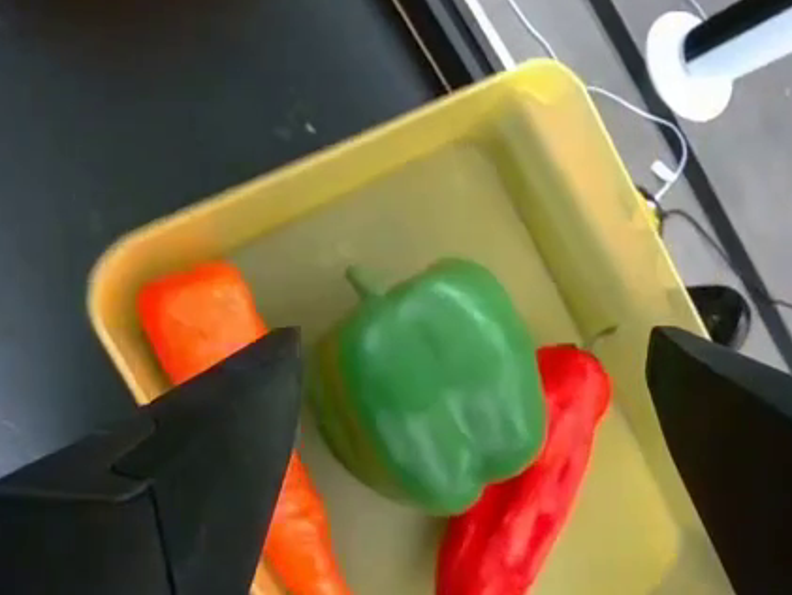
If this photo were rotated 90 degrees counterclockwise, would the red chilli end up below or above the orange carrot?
Above.

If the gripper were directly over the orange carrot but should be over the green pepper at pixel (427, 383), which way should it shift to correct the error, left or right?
Right.

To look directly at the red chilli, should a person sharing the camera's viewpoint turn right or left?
Right.

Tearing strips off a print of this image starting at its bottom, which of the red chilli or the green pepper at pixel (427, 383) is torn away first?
The red chilli.

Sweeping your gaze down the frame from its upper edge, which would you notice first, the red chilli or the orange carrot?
The orange carrot.

